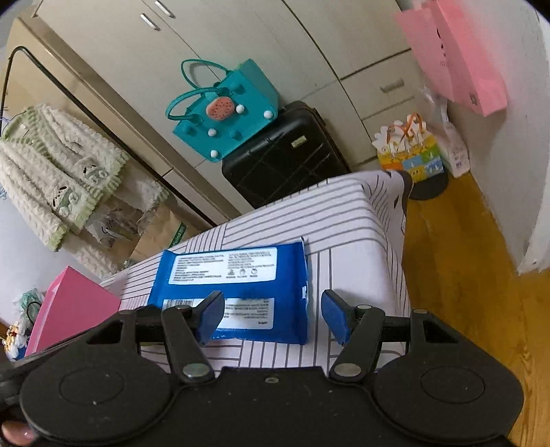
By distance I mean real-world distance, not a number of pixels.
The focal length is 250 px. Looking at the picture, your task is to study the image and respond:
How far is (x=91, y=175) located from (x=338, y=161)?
3.428 ft

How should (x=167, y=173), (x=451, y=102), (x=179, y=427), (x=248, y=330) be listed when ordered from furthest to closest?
(x=167, y=173) → (x=451, y=102) → (x=248, y=330) → (x=179, y=427)

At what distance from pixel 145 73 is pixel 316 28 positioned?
63.6cm

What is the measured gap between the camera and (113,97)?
93.1cm

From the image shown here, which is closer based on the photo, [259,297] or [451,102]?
[259,297]

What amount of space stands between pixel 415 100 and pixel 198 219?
128.0 cm

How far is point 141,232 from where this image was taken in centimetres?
121.8

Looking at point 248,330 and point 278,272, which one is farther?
point 278,272

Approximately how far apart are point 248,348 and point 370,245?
0.111 metres

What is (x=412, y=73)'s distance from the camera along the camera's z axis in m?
0.688

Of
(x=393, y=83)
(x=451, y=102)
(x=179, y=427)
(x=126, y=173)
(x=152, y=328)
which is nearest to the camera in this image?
(x=179, y=427)

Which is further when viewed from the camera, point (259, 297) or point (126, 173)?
point (126, 173)

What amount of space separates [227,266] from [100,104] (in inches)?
48.80

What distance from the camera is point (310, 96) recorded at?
32.19 inches

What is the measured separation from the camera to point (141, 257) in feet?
3.722

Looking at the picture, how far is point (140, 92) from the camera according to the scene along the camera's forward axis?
2.579ft

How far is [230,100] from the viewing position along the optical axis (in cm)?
66.6

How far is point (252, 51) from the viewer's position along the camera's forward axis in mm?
696

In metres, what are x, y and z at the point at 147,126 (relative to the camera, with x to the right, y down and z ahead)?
(-0.616, -0.561, 1.083)

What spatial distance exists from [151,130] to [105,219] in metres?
0.686

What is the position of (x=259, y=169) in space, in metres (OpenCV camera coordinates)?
(-0.035, -0.221, 0.800)

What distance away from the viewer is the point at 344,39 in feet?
2.093

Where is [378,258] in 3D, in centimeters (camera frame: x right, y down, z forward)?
(7.1, 1.3, 15.8)
